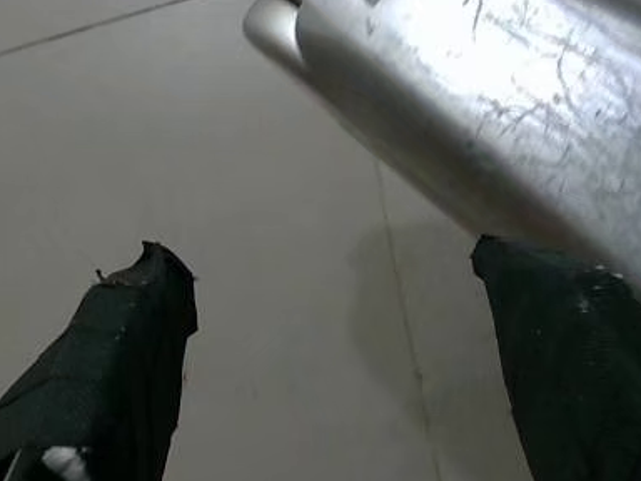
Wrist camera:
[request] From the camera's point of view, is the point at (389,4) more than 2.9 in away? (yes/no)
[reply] Yes
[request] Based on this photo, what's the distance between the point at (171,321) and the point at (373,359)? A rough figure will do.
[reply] 14 in
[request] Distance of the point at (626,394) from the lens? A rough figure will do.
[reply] 3 in
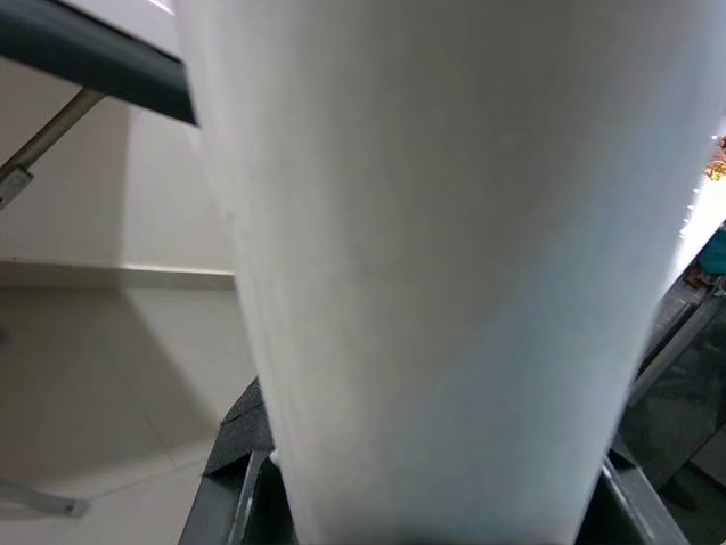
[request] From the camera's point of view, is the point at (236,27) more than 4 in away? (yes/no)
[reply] No
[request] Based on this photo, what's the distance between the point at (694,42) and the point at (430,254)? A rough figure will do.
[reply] 1 in
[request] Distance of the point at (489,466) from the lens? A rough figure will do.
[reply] 2 in
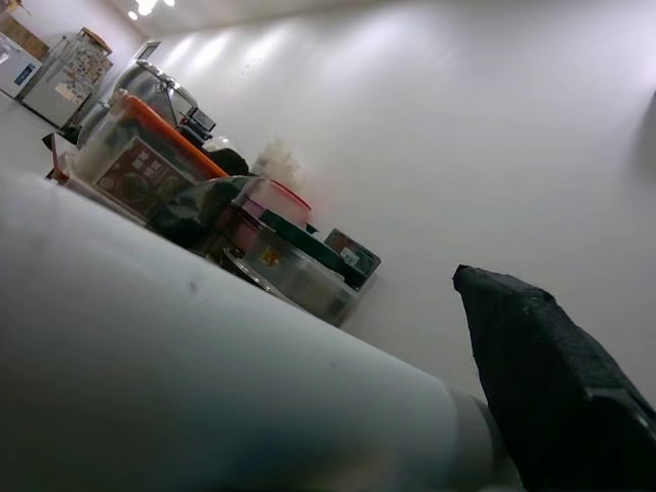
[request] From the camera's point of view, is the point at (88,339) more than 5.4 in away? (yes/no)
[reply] No
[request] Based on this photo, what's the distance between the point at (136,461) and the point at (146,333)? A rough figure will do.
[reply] 1 in
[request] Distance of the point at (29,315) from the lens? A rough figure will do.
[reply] 3 in
